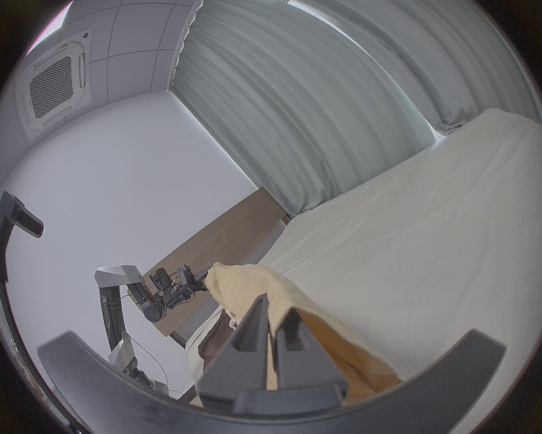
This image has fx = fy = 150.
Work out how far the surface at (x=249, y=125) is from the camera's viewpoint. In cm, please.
123.5cm

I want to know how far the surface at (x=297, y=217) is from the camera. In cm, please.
144.2cm

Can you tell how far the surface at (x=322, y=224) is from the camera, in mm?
894mm

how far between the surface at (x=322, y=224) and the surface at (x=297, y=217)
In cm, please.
55.3cm

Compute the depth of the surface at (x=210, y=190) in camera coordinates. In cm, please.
131.2cm

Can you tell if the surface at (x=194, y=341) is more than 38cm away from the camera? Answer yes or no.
Yes

